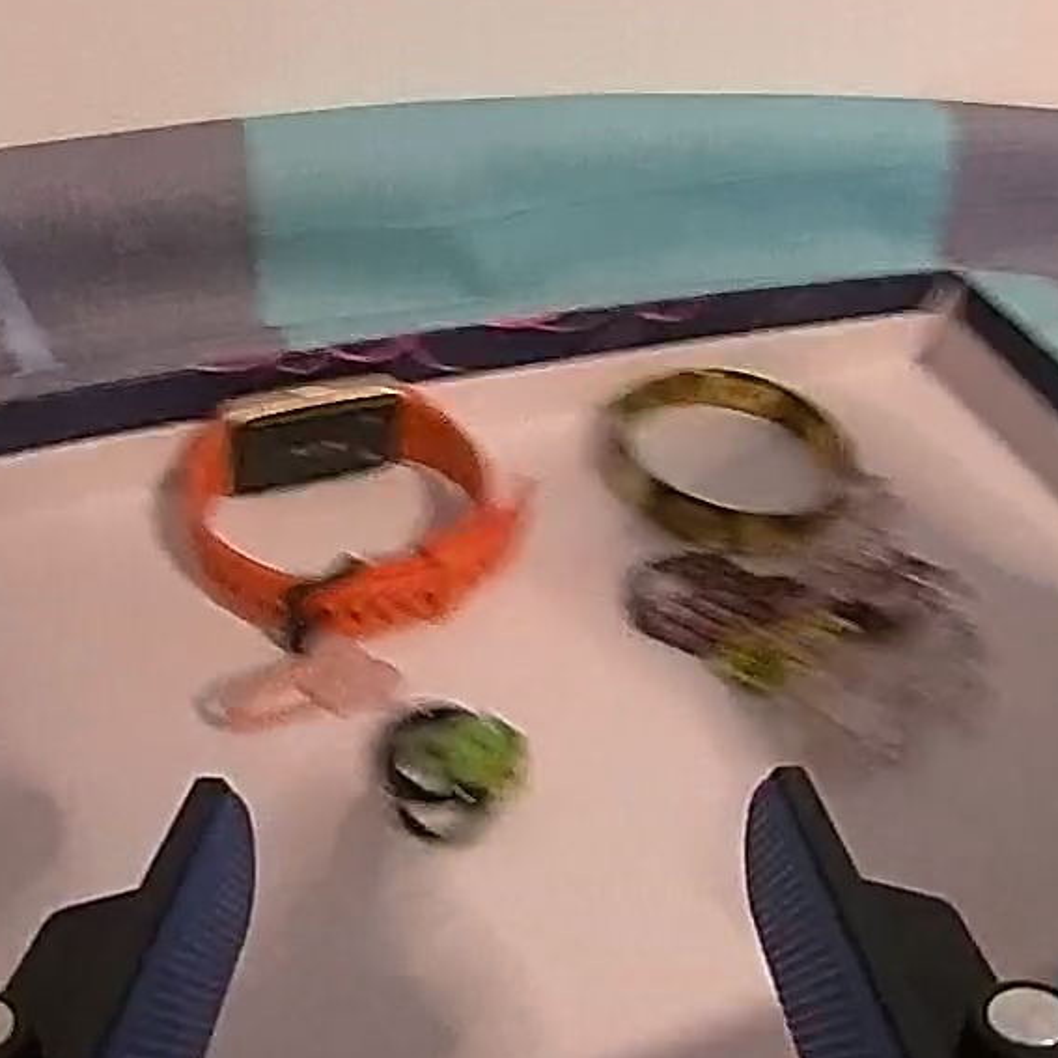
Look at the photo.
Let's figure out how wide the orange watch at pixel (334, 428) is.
67 millimeters

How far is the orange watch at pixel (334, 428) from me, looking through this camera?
253 millimeters

